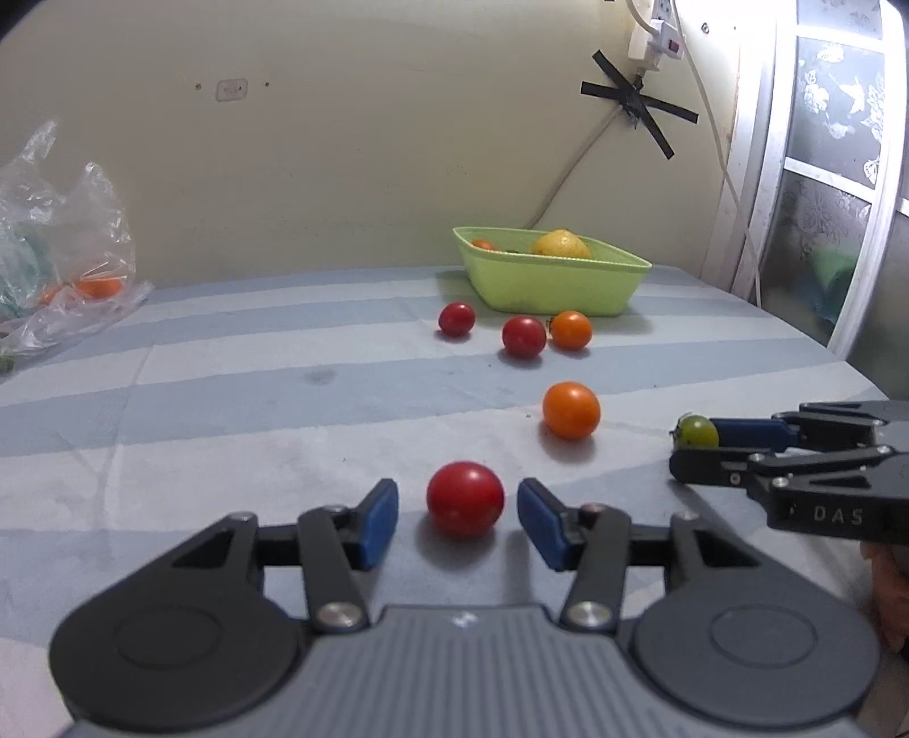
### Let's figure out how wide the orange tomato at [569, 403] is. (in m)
approximately 0.030 m

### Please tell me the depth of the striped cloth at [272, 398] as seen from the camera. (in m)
approximately 0.233 m

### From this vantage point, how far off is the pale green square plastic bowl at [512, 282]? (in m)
approximately 0.350 m

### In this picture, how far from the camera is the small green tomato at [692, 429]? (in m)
approximately 0.203 m

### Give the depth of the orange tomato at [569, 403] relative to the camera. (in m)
approximately 0.213 m

